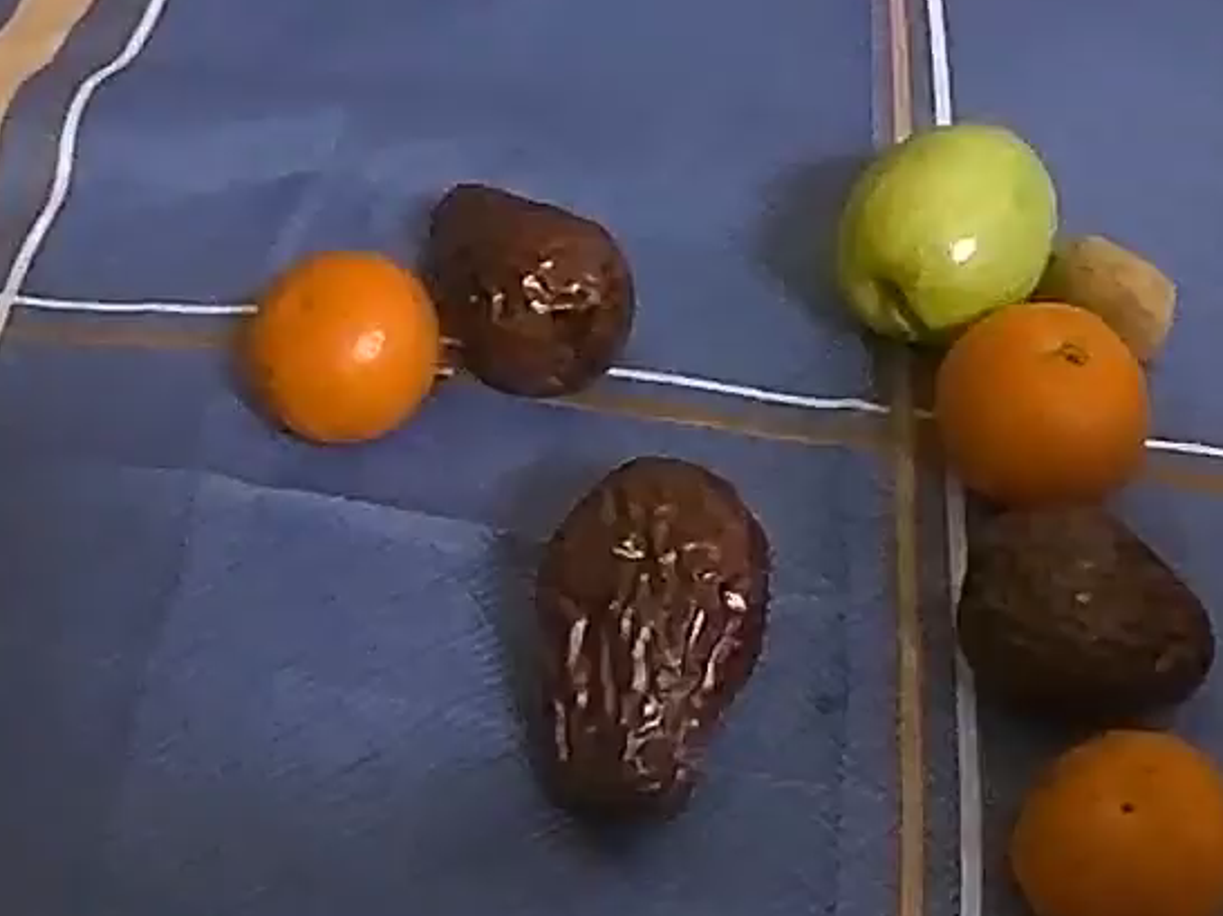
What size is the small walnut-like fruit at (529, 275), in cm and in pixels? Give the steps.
True span ≈ 3.5 cm
Endpoints: (494, 386), (551, 206)
Span in pixels = √((551 − 494)² + (386 − 206)²) = 189 px
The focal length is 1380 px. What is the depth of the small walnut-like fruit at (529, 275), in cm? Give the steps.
Distance = focal length × true span / span in pixels = 1380 × 3.5 / 189 = 25.6 cm
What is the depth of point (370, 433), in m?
0.25
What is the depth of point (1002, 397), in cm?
22.1
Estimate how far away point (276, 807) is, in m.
0.22
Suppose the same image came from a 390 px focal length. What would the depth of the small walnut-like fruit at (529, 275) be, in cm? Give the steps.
Distance = focal length × true span / span in pixels = 390 × 3.5 / 189 = 7.2 cm
